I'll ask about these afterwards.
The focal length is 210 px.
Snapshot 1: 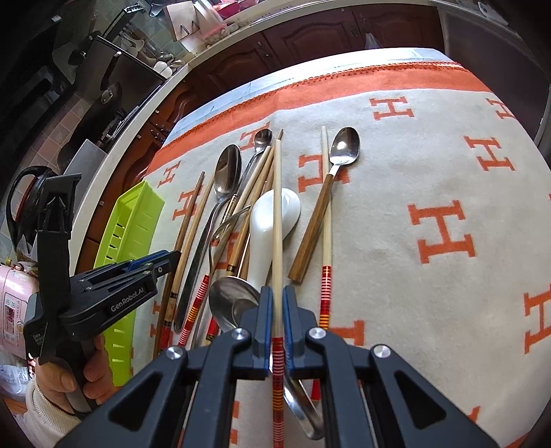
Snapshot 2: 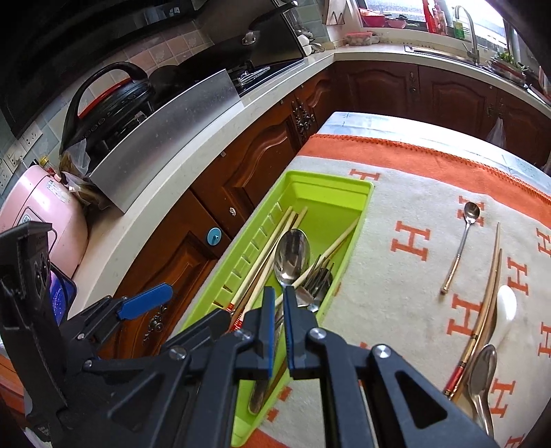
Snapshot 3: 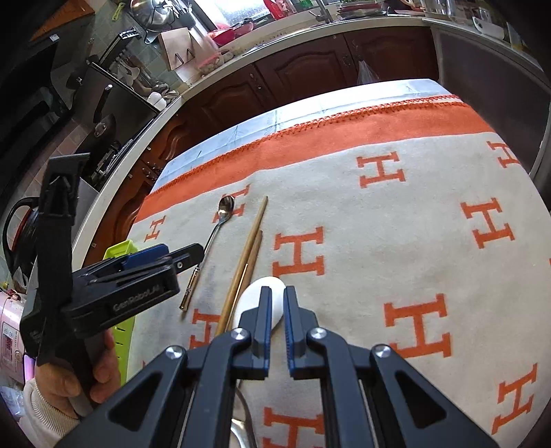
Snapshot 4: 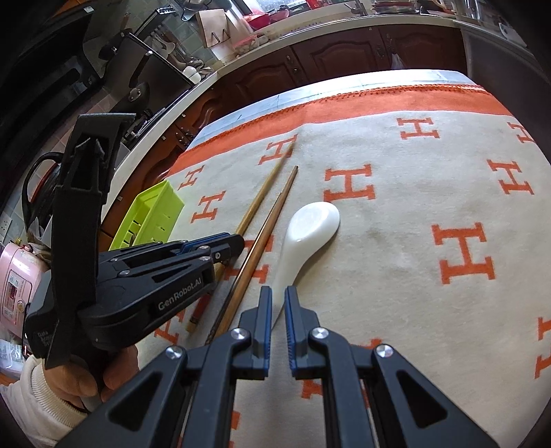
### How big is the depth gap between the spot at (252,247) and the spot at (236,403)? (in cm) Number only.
6.6

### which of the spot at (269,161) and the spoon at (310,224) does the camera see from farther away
spot at (269,161)

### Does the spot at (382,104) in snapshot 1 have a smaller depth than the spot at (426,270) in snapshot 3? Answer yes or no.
no

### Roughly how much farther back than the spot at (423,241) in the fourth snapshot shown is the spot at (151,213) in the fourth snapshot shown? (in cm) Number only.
12.0

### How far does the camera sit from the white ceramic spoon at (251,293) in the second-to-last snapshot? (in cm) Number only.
16.5

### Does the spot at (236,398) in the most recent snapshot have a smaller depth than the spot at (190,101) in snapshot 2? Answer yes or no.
yes

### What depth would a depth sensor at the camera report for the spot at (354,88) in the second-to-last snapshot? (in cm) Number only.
29.8

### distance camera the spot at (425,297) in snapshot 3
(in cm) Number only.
11.3

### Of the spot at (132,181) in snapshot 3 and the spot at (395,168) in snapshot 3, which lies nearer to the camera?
spot at (395,168) in snapshot 3

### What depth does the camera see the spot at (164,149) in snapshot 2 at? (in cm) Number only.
30.4

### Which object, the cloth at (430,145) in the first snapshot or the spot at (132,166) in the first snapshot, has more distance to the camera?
spot at (132,166) in the first snapshot

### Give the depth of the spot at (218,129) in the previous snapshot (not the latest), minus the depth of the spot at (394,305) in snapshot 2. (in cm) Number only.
70.0

